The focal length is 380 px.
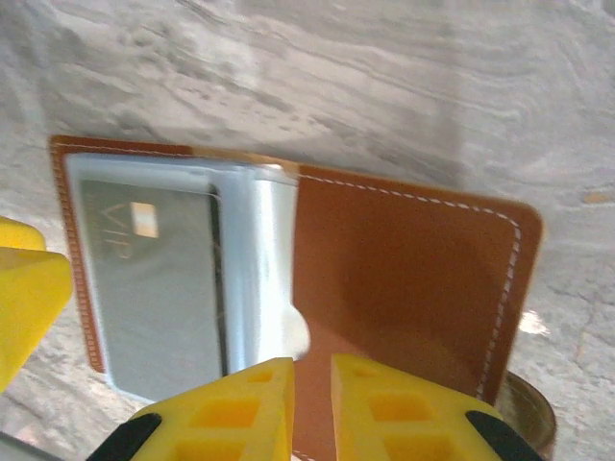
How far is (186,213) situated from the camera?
112mm

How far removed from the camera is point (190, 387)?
0.442 ft

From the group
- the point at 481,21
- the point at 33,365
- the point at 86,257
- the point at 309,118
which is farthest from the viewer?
the point at 33,365

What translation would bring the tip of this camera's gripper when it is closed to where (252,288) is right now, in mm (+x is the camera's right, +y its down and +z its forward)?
(-19, -17, 23)

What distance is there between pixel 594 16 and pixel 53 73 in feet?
0.530

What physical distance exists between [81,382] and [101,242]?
0.105 m

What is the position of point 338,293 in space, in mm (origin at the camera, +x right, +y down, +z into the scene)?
(8, 17, 102)

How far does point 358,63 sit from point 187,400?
0.289 ft

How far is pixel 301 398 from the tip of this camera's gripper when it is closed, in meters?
0.032

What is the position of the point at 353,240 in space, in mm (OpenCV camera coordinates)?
(11, 2, 96)

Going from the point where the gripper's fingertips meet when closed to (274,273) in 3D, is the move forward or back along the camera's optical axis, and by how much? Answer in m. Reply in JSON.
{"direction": "forward", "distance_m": 0.019}

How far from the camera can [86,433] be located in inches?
7.96

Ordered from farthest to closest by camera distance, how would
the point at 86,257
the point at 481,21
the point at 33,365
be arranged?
1. the point at 33,365
2. the point at 86,257
3. the point at 481,21

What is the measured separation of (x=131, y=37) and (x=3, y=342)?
9.5 centimetres

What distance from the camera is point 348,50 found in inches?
3.84

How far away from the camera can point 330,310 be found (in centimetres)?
10.4

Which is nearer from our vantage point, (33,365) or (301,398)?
(301,398)

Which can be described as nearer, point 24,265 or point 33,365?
point 24,265

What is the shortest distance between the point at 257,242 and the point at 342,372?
4.7 centimetres

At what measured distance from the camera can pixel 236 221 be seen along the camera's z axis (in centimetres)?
10.9

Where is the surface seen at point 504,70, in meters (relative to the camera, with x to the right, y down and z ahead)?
(0.046, -0.038, 0.087)

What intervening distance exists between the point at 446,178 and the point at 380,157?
0.019 m

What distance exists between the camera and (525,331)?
0.105 meters

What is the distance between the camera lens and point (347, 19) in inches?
3.76

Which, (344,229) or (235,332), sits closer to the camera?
(344,229)

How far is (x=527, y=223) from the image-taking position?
8.1cm

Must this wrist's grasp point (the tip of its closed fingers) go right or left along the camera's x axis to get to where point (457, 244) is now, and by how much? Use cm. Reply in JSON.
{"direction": "right", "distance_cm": 3.3}
